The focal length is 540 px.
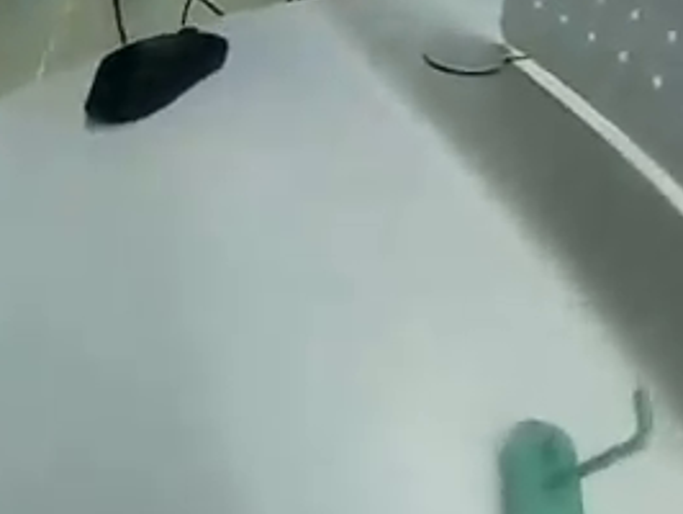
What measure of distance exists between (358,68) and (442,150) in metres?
0.11

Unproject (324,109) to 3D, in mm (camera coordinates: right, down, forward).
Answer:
(-11, -83, 296)

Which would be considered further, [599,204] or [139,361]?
[599,204]

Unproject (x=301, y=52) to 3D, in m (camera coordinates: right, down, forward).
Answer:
(-0.030, -0.142, 0.357)

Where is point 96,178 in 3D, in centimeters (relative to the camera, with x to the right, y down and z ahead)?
(-13.0, -4.7, 26.8)

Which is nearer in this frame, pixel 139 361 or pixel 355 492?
pixel 355 492

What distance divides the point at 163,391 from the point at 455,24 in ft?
1.12

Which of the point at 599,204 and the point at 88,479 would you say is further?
the point at 599,204

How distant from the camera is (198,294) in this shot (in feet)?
0.67

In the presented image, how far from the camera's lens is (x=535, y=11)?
11.62 inches

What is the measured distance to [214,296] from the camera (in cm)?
20.1

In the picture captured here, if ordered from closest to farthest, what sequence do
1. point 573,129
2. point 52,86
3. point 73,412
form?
point 73,412 < point 573,129 < point 52,86

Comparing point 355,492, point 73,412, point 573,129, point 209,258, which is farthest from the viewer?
point 573,129

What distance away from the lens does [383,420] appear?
160 millimetres

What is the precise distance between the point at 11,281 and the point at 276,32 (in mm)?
266

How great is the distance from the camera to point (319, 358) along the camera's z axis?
0.18 meters

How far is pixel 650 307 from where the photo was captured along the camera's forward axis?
7.35 inches

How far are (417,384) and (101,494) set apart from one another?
4.26 inches

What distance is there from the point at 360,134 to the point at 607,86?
13.2 cm

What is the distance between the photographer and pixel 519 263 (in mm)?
205

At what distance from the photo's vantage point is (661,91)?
21.9 cm

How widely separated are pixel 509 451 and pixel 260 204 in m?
0.15

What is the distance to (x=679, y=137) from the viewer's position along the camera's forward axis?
0.711 ft
